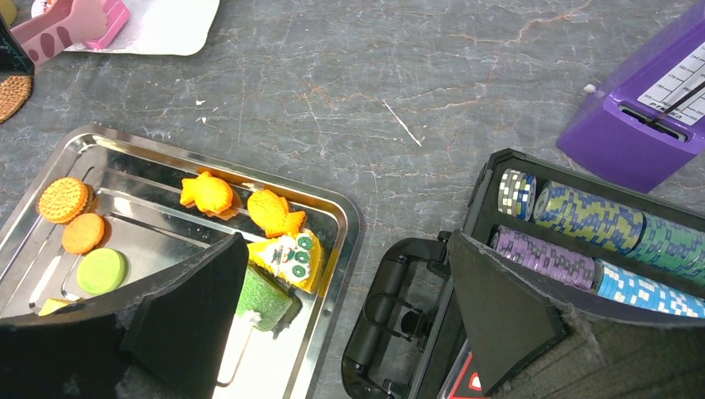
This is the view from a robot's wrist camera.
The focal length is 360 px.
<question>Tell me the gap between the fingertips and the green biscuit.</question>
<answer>About 0.307 m</answer>
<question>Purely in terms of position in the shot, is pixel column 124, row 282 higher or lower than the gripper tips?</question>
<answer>Lower</answer>
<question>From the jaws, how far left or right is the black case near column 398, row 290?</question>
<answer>0.042 m right</answer>
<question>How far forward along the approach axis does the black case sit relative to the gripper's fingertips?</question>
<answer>About 0.051 m</answer>
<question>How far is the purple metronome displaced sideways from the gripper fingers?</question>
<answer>0.239 m right</answer>
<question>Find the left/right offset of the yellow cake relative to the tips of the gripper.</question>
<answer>0.051 m left</answer>
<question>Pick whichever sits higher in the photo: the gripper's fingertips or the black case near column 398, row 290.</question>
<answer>The gripper's fingertips</answer>
